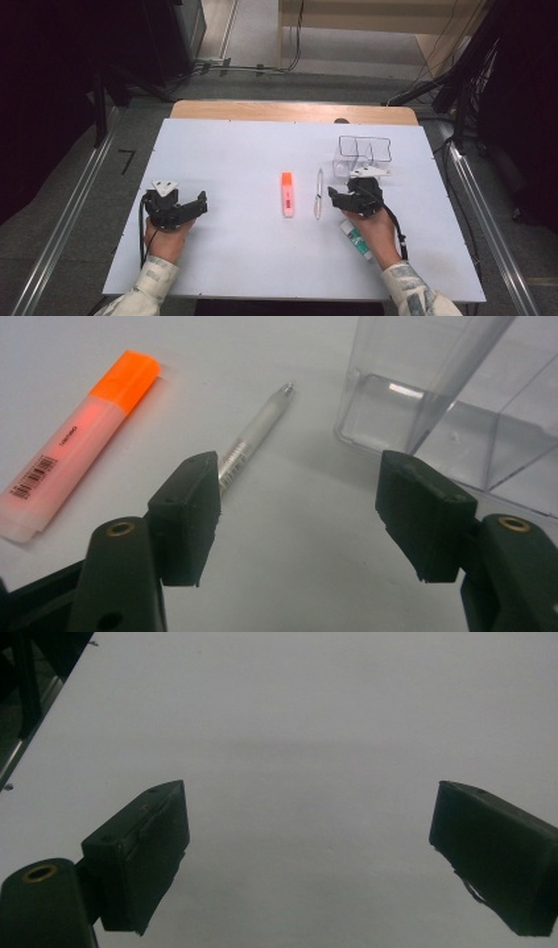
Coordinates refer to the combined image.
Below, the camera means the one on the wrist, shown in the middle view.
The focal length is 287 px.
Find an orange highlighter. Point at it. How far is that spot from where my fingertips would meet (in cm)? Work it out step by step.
Where the fingertips would meet: pixel (301, 496), depth ≈ 11.2 cm
Orange highlighter: pixel (79, 445), depth ≈ 14.8 cm
Ahead = object depth - fingertip depth = 14.8 - 11.2 = 3.6 cm
Right of the fingertips ≈ -11.3 cm
Down from the fingertips ≈ -2.4 cm
Straight-line distance = √(ahead² + right² + down²) = √(3.6² + (-11.3)² + (-2.4)²) = 12.1 cm
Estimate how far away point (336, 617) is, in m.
0.122
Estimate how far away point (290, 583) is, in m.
0.128
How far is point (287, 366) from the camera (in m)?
0.191
